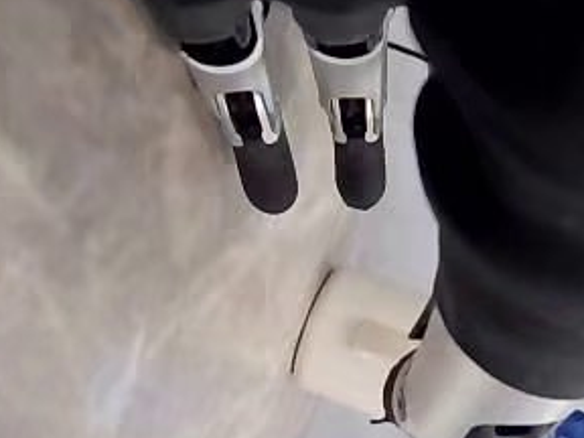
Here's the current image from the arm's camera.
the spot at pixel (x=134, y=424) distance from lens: 0.167 meters
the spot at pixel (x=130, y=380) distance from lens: 0.153 meters
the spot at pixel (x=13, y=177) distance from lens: 0.090 meters
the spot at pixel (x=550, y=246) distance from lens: 0.072 meters
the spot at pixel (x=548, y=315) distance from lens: 0.080 meters
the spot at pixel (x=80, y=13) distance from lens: 0.093 meters
